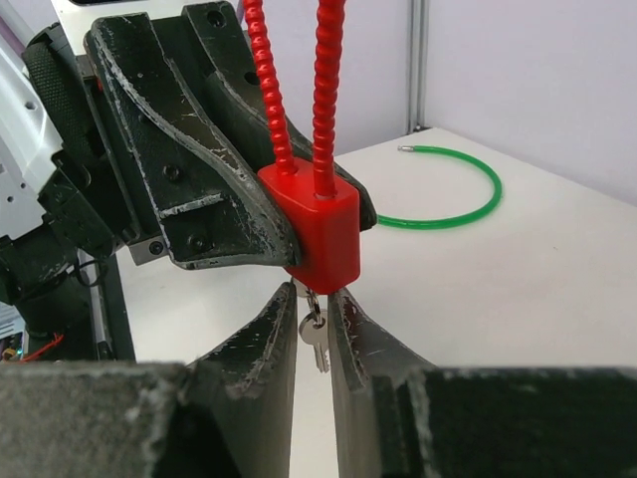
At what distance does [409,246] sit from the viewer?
595 millimetres

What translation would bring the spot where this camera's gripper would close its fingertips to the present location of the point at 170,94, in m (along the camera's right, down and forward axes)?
(-0.050, -0.070, 0.003)

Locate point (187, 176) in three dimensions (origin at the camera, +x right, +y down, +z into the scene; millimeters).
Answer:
(-51, -24, 167)

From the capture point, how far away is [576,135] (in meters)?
0.68

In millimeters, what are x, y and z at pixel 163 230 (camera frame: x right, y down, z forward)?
(-62, -3, 170)

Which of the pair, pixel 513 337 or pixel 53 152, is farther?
pixel 513 337

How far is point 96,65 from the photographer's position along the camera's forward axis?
0.16 meters

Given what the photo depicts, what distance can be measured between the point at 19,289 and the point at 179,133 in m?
0.40

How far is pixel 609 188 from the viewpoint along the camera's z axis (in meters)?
0.66

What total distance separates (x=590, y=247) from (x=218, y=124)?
553 mm

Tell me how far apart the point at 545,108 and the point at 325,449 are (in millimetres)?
648

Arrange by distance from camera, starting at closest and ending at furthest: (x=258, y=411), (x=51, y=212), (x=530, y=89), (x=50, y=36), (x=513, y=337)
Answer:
1. (x=258, y=411)
2. (x=50, y=36)
3. (x=51, y=212)
4. (x=513, y=337)
5. (x=530, y=89)

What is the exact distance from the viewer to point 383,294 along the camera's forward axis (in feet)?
1.70

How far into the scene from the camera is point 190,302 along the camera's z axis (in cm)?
53.8

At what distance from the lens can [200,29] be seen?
0.17 meters

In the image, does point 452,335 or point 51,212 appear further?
point 452,335

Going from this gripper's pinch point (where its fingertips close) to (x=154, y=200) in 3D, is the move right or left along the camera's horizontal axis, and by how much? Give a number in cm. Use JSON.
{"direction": "left", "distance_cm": 6.2}

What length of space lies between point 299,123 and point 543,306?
58.9 cm

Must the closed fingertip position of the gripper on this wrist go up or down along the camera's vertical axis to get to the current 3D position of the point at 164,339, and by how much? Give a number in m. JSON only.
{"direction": "down", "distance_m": 0.097}

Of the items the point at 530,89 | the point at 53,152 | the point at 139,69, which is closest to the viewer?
the point at 139,69

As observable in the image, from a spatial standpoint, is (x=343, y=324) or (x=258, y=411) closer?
(x=258, y=411)

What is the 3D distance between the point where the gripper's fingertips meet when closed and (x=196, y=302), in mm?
421

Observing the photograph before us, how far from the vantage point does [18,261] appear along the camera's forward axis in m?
0.41

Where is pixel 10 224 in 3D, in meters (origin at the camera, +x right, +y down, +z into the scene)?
(-0.295, -0.014, 0.402)

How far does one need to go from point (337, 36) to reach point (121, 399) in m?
0.08

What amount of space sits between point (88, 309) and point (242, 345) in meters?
0.52

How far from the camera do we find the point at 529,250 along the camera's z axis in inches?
22.14
